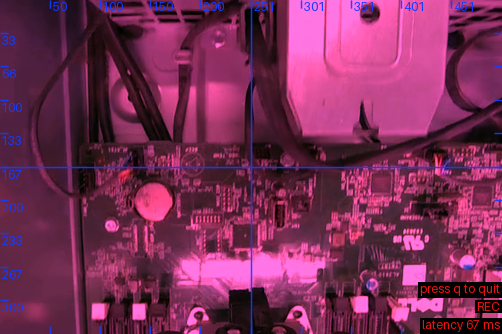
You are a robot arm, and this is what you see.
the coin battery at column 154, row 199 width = 2.0 centimetres
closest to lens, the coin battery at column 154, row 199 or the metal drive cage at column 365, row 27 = the metal drive cage
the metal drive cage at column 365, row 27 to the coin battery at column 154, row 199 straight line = 12.8 centimetres
